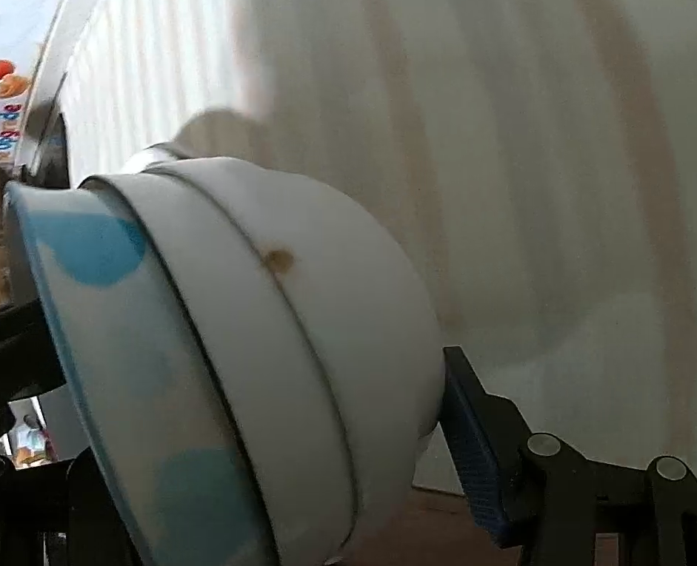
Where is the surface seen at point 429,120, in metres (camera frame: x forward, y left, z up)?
(0.147, -0.028, 0.054)

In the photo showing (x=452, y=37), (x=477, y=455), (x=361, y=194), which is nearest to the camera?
(x=477, y=455)

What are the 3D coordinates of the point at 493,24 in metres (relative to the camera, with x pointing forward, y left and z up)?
(0.123, -0.047, 0.080)

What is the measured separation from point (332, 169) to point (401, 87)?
4.6 centimetres

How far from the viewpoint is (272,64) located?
7.72 inches

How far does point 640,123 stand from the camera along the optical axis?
101 millimetres

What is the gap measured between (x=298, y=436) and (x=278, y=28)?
0.188 meters

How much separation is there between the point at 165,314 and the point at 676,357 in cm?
12.7

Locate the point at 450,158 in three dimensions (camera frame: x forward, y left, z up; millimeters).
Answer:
(145, -34, 41)

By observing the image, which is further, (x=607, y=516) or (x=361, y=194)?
(x=361, y=194)

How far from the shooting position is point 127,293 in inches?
2.40

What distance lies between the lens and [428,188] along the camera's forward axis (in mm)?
154

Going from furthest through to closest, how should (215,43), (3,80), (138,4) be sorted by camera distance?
1. (3,80)
2. (138,4)
3. (215,43)

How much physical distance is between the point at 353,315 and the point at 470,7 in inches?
4.36

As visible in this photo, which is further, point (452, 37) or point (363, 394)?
point (452, 37)

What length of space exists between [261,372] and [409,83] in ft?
0.401

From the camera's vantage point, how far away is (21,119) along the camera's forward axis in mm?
613

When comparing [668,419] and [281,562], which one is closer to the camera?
[281,562]

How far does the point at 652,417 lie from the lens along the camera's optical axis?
11.1cm

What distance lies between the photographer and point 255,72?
8.14 inches

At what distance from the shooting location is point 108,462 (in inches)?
1.96

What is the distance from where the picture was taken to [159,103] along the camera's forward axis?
285 mm

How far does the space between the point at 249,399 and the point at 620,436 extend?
11.7cm
